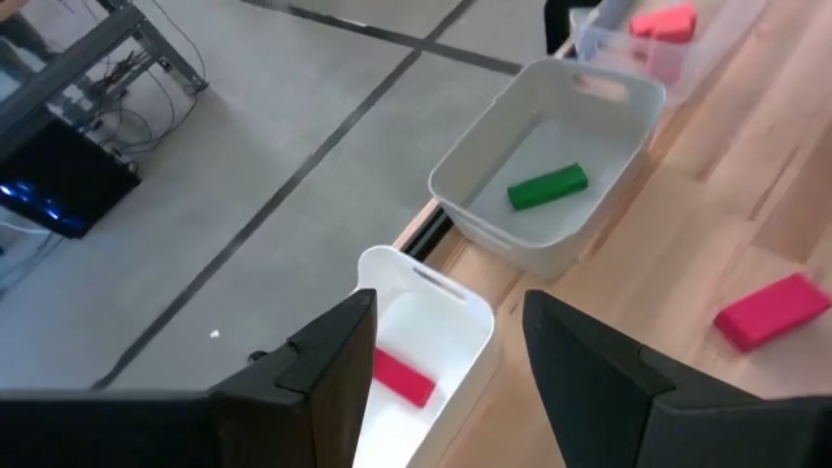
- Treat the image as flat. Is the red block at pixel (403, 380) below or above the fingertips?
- below
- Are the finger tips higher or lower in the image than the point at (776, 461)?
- higher
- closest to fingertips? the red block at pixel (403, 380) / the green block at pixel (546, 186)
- the red block
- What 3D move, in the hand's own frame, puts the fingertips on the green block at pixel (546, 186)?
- right: 0.117 m / down: 0.040 m / forward: 0.319 m
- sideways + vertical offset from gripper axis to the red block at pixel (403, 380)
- left: 0.024 m / down: 0.191 m
